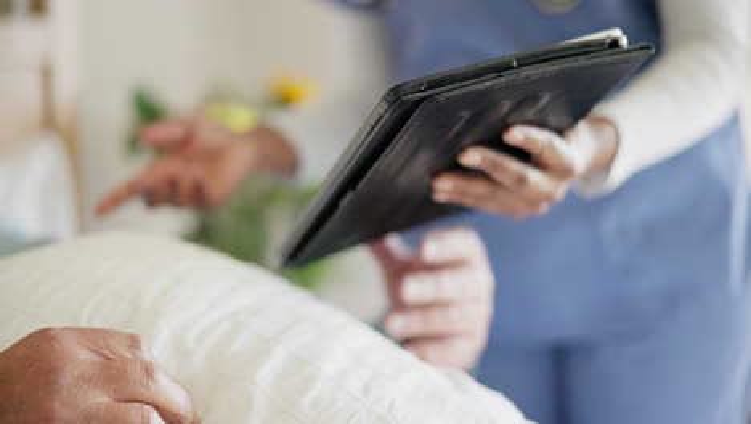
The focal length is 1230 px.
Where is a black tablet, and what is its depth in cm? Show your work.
Position in the image: (446, 130)
Edge pixels: (283, 249), (620, 34)
Size in the image = √((620 - 283)² + (249 - 34)²) = 400 px
True size ≈ 25.0 cm
Depth = focal length · true size / size in the image = 1230 · 25.0 / 400 = 76.9 cm
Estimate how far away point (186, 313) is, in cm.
71.6
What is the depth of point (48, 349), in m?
0.65
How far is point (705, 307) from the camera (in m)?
1.04
